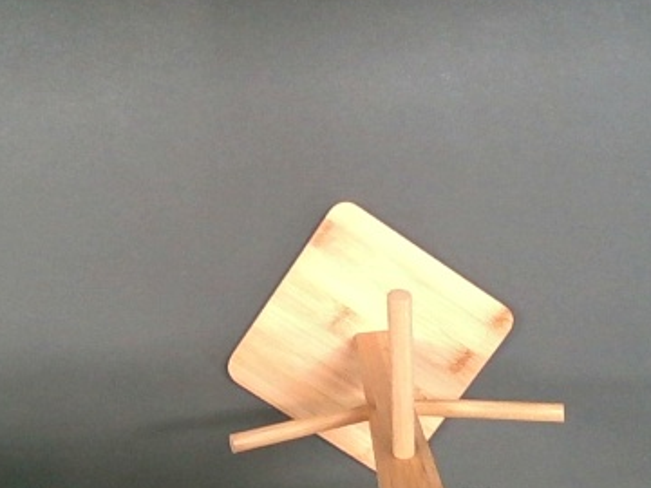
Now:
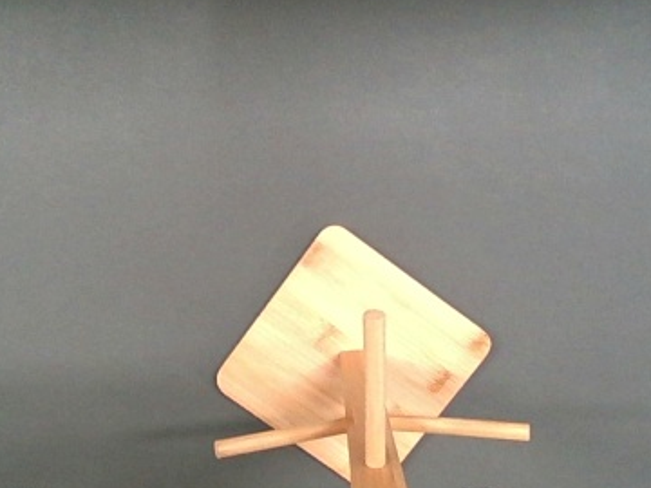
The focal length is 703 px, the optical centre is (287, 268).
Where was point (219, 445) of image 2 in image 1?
[235, 438]
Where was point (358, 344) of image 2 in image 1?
[378, 326]
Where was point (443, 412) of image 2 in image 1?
[466, 394]
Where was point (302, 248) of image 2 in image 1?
[312, 227]
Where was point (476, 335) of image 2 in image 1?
[497, 311]
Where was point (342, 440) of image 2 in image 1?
[364, 427]
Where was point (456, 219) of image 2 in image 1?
[472, 190]
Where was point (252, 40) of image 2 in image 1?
[250, 9]
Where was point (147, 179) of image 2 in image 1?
[146, 162]
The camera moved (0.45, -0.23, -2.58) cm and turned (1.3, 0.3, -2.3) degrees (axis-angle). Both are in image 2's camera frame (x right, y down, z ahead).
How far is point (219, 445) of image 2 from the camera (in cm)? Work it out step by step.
In image 1: (235, 438)
Lens distortion: small
Without the rotation = (235, 438) rotated by (-1.3, -0.3, 2.3) degrees = (224, 453)
Disparity in y = 453 - 445 = 8 px, too small to triangulate
Depth by eye ≈ 39.8 cm
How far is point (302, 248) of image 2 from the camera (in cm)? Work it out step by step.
In image 1: (312, 227)
Lens distortion: small
Without the rotation = (312, 227) rotated by (-1.3, -0.3, 2.3) degrees = (310, 244)
Disparity in x = 310 - 302 = 8 px, too small to triangulate
Depth by eye ≈ 55.0 cm
